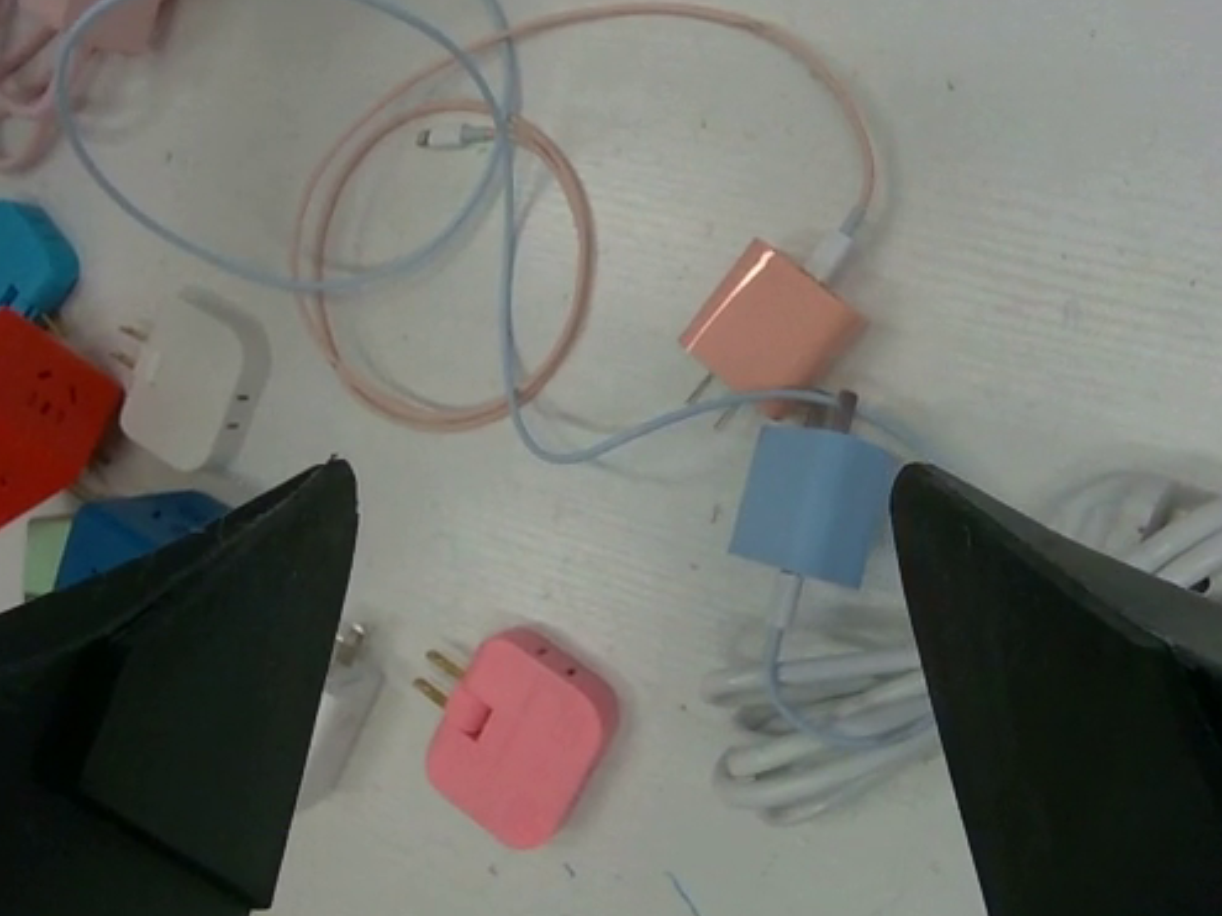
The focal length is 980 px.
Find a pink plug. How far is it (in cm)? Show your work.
Pixel: (527, 727)
Endpoints: (451, 802), (558, 647)
Size in pixels = sqrt((558 - 451)^2 + (802 - 647)^2) = 188 px
Real size: about 6.8 cm
Depth = focal length * real size / size in pixels = 980 * 6.8 / 188 = 35.4 cm
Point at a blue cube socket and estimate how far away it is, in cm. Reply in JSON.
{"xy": [16, 262], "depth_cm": 43.3}
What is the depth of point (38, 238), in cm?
43.0
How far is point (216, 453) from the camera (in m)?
0.395
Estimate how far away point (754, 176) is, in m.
0.326
